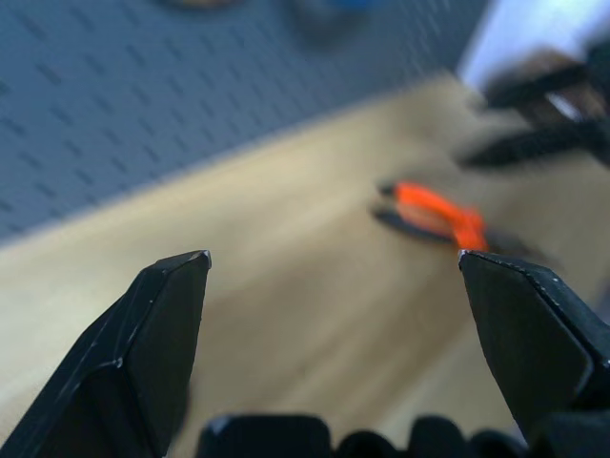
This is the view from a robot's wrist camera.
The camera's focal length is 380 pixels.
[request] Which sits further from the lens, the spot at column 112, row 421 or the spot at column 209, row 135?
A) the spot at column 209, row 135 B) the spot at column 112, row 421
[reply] A)
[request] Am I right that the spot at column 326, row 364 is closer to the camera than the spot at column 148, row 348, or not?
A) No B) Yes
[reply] A)
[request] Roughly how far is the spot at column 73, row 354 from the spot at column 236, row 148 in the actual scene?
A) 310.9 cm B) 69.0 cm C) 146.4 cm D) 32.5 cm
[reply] D)
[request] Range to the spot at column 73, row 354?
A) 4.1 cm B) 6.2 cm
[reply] B)
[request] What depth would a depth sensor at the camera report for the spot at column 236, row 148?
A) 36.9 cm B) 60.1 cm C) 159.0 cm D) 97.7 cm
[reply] A)
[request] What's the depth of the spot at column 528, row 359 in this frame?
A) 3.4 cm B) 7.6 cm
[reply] B)
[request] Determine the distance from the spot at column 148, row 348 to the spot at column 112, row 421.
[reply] 1.2 cm
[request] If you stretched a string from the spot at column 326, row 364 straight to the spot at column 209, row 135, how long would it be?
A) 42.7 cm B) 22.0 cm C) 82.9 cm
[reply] B)
